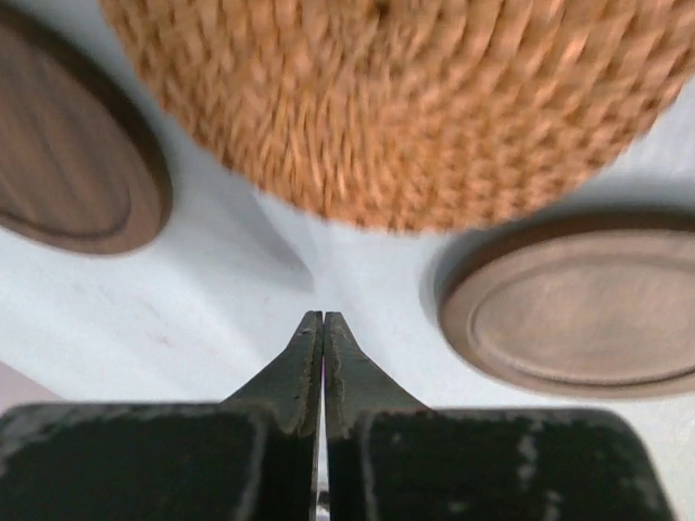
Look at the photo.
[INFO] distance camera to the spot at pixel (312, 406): 7.4 cm
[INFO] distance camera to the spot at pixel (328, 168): 10.9 cm
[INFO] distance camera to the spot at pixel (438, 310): 15.6 cm
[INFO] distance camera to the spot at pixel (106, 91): 10.6 cm
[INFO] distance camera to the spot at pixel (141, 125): 11.4 cm
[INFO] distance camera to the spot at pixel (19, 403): 36.1 cm
